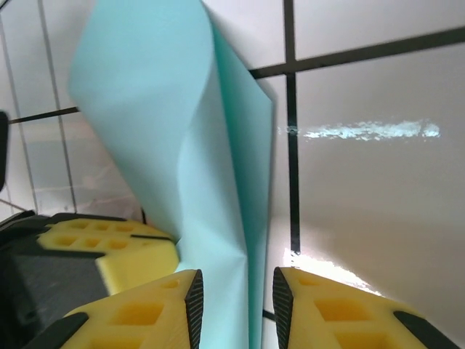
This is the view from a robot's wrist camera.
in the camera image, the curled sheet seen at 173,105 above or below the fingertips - above
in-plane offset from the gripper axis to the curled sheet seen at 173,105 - 30 mm to the left, 43 mm up
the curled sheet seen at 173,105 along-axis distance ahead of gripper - 68 mm
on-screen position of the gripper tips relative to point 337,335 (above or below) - above
